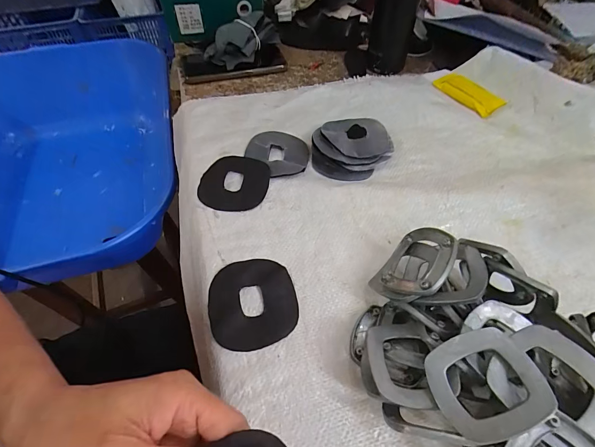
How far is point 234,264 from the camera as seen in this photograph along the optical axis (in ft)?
1.00

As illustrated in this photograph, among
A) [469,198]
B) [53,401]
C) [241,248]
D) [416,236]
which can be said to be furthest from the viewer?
[469,198]

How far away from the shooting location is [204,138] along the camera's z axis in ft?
1.36

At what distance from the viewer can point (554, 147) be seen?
423 mm

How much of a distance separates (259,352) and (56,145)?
33.20 inches

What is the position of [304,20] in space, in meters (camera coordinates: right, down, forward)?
(0.013, -0.384, 0.609)

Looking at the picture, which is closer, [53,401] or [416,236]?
[53,401]

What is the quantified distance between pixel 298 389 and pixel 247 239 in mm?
144

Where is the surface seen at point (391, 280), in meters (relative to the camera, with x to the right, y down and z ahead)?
(0.079, 0.048, 0.269)

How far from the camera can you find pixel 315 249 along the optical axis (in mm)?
320

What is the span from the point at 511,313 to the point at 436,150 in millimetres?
244

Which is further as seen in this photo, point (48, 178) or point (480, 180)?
point (48, 178)

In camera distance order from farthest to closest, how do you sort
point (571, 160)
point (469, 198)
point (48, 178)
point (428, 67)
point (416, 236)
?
point (48, 178)
point (428, 67)
point (571, 160)
point (469, 198)
point (416, 236)

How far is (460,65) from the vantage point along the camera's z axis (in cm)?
52.6

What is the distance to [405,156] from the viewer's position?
41.0cm

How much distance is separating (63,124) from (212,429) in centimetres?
90.3

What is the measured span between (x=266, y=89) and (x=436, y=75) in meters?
0.28

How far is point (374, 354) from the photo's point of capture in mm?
232

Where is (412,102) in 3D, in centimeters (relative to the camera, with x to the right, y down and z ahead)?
(16.8, -17.5, 46.9)

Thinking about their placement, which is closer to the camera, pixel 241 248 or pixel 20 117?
pixel 241 248

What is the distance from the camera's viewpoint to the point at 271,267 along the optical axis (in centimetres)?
30.8

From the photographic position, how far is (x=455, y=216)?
34.3 centimetres

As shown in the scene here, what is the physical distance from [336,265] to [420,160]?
194 mm
